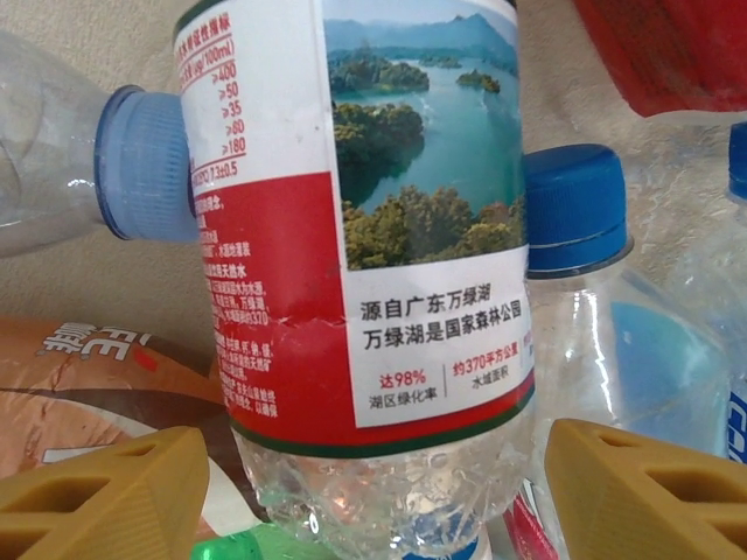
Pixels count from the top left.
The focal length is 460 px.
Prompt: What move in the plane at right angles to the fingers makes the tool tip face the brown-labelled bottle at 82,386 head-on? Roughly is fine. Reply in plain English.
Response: Needs 62 mm left and 9 mm up to point at the brown-labelled bottle at 82,386.

